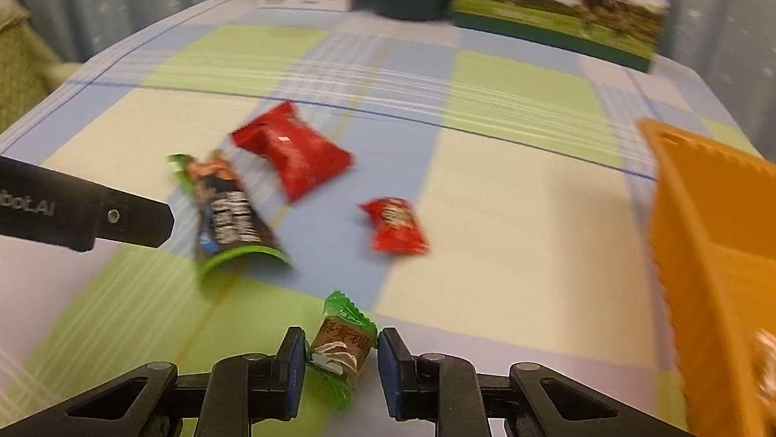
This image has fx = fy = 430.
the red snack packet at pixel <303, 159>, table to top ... 2.9cm
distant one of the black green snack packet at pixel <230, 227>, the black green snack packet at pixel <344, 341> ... the black green snack packet at pixel <230, 227>
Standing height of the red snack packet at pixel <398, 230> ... 1.8cm
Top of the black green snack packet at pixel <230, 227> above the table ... 2.3cm
